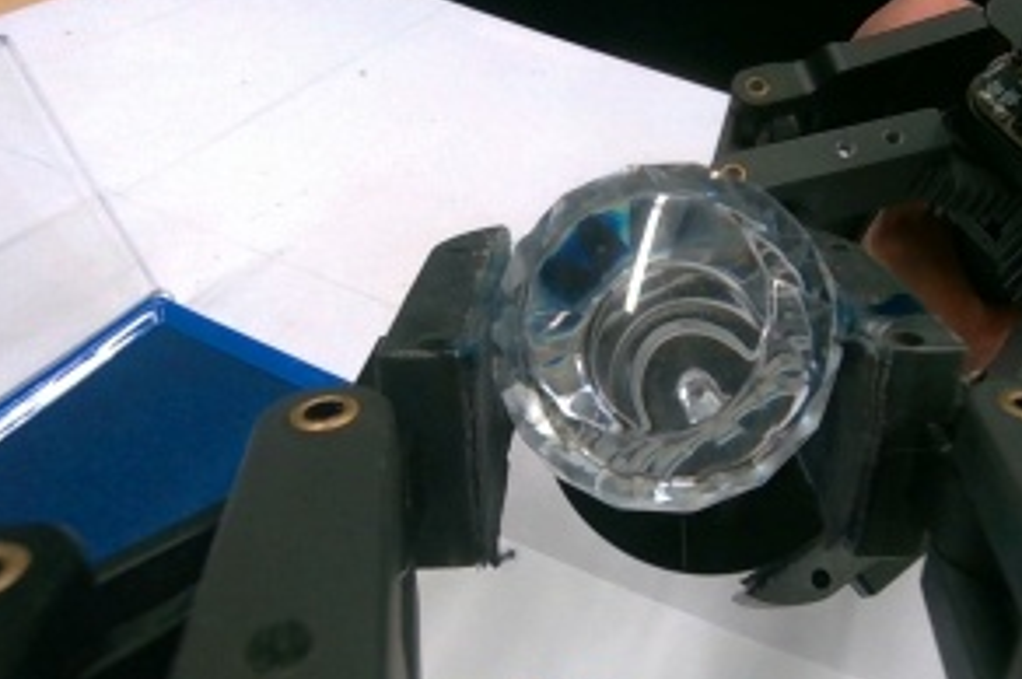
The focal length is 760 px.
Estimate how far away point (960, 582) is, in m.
0.073
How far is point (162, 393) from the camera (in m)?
0.223
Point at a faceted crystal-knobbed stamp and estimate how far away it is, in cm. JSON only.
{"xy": [666, 341], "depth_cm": 8.3}
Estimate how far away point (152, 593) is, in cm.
6.8
